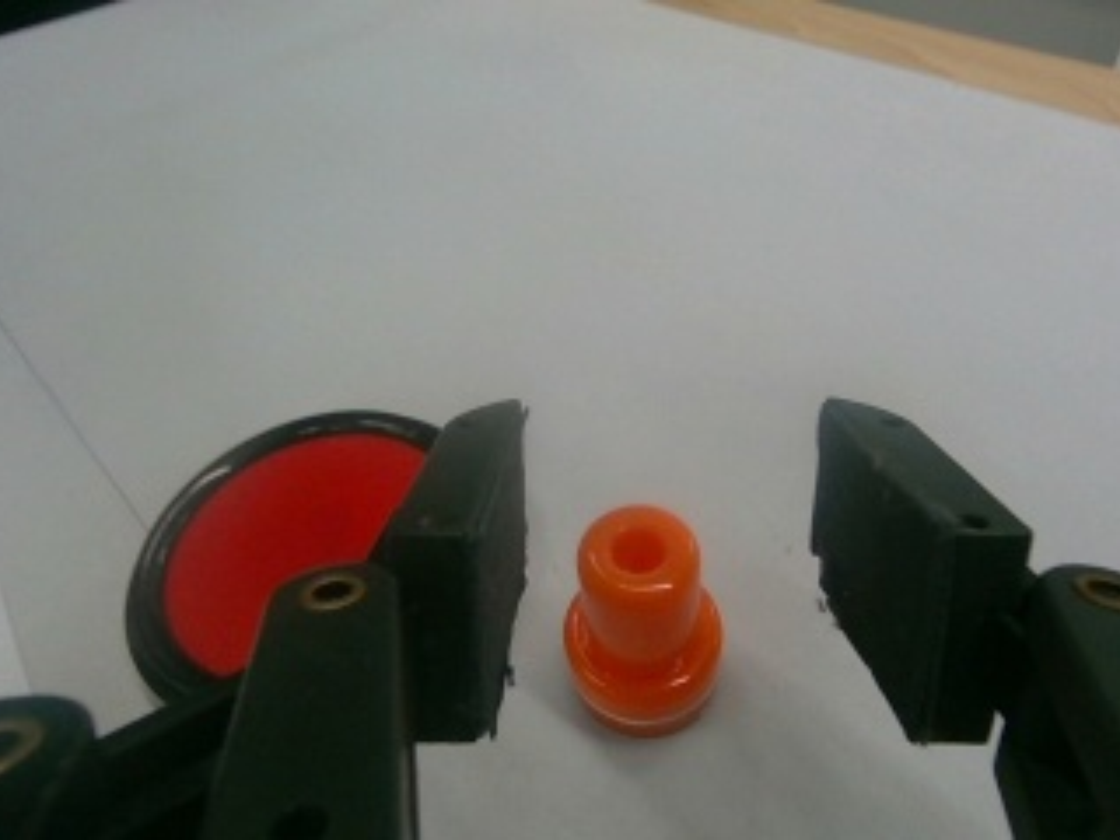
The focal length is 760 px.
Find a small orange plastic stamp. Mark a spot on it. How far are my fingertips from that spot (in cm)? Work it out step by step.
Where the fingertips would meet: at (664, 463), depth ~ 11.2 cm
Small orange plastic stamp: at (645, 628), depth ~ 11.2 cm
Forward = object depth - fingertip depth = 11.2 - 11.2 = 0.0 cm
Right of the fingertips ~ -0.3 cm
Down from the fingertips ~ 2.4 cm
Straight-line distance = sqrt(forward**2 + right**2 + down**2) = sqrt(0.0**2 + (-0.3)**2 + 2.4**2) = 2.4 cm
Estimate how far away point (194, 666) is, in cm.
12.6
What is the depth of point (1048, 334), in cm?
18.8
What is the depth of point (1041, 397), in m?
0.174
